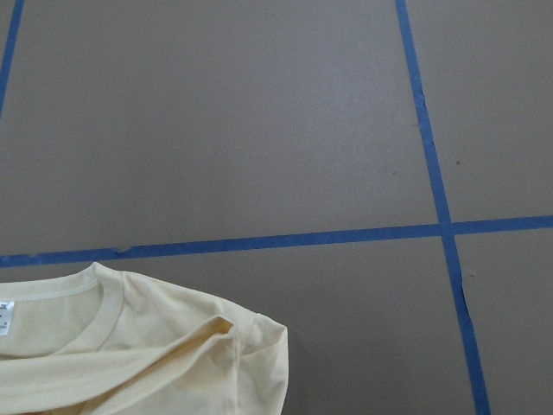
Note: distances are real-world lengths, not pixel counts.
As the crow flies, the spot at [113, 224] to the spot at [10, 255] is 87 mm.
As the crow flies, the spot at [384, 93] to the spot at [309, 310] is 206 mm.
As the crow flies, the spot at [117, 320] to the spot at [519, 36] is 440 mm.
